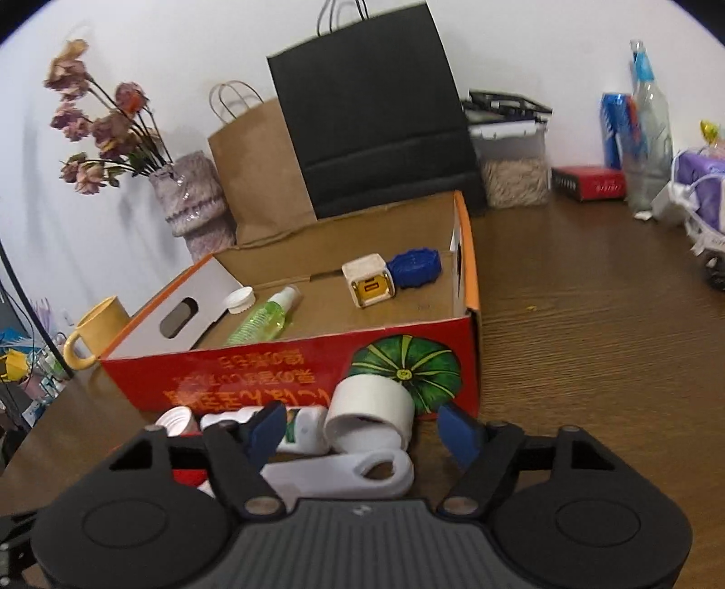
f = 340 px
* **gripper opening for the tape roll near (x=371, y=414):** 4 centimeters.
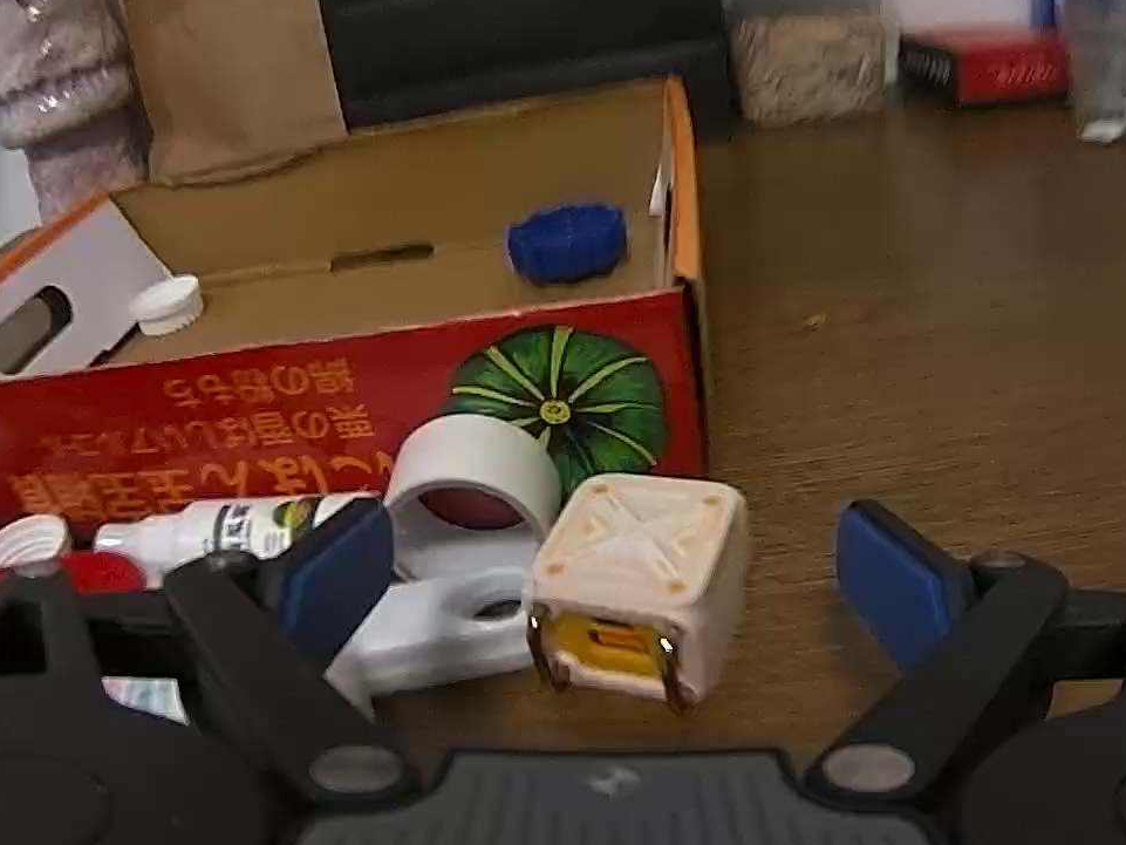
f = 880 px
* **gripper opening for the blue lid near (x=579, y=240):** 5 centimeters.
